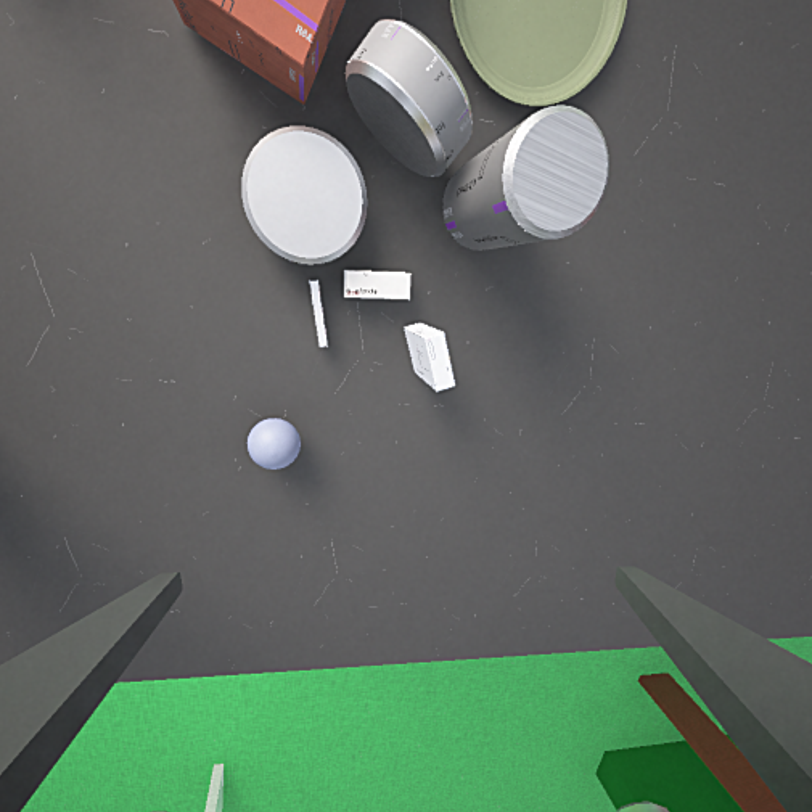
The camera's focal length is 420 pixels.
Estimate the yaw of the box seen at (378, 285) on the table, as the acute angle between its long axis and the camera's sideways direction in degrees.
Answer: 2
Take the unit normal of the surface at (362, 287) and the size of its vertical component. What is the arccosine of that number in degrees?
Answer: 0
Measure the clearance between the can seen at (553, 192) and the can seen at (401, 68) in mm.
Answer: 10
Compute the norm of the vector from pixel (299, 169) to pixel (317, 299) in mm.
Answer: 87
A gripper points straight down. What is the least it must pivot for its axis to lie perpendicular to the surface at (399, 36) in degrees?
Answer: 35
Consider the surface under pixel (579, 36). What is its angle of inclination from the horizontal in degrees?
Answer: 0
